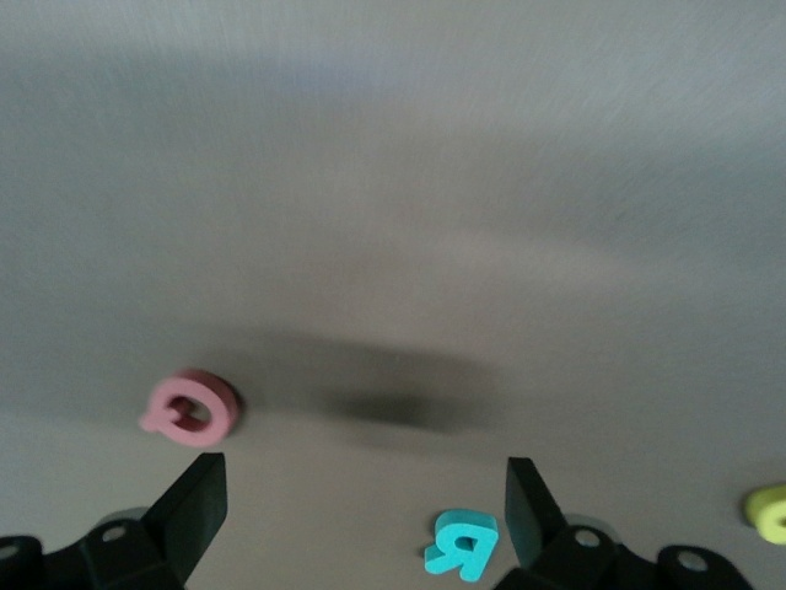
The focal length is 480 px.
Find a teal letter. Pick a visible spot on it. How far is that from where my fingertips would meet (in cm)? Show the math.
Where the fingertips would meet: pixel (366, 480), depth: about 16.4 cm
Teal letter: pixel (464, 534), depth: about 20.1 cm
Ahead = object depth - fingertip depth = 20.1 - 16.4 = 3.7 cm
Right of the fingertips: about 3.9 cm
Down from the fingertips: about 3.7 cm
Total distance = sqrt(ahead^2 + right^2 + down^2) = sqrt(3.7^2 + 3.9^2 + 3.7^2) = 6.5 cm
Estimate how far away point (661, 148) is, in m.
0.142
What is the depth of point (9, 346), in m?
0.188
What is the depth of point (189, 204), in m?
0.159
